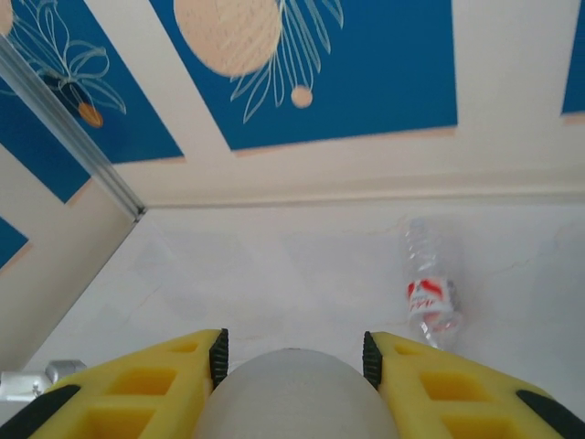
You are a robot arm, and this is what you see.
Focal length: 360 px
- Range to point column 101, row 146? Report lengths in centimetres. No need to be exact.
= 85
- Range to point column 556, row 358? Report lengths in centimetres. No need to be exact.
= 39
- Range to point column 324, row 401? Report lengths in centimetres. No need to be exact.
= 7
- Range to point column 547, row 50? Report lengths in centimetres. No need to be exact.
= 42
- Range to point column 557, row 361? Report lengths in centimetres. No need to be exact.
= 39
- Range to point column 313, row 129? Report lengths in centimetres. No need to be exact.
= 62
